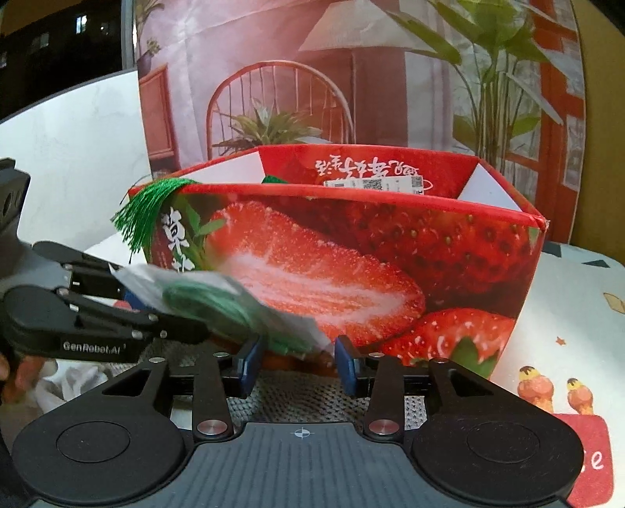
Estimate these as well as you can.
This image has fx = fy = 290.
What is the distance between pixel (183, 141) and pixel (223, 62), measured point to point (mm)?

278 mm.

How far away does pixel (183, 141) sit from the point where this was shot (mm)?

770 mm.

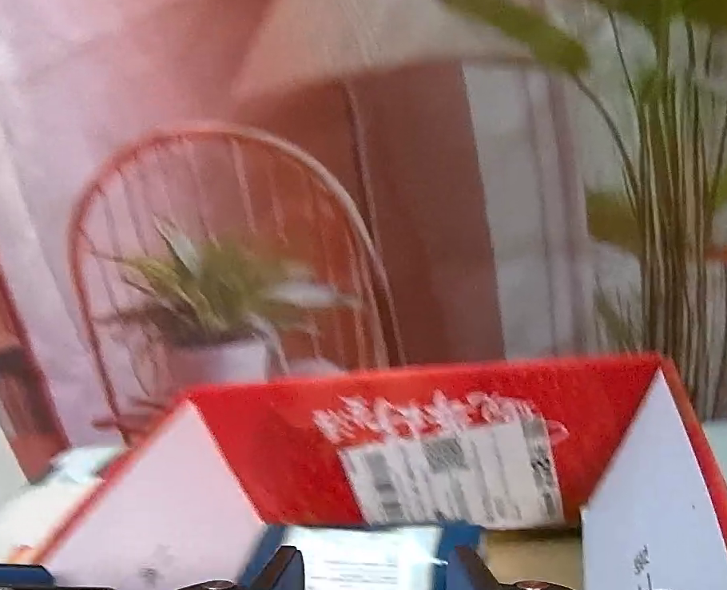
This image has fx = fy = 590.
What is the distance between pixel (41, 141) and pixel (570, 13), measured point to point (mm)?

615 mm.

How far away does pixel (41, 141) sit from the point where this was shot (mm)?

665 mm.

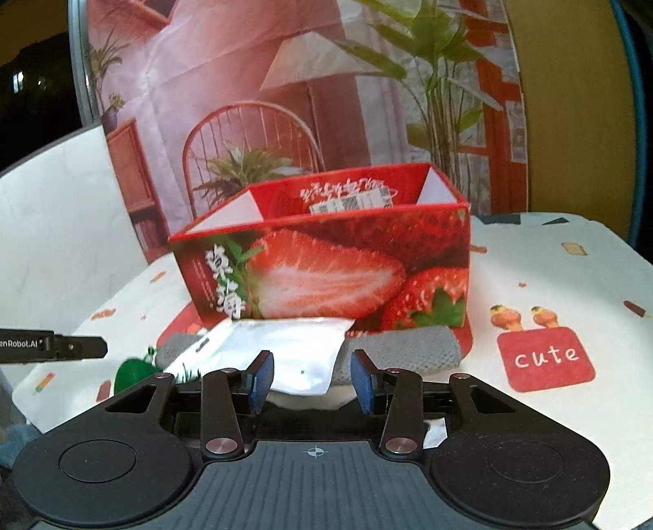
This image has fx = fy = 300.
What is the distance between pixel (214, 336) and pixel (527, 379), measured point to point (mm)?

306 mm.

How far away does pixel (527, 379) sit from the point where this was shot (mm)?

203 mm.

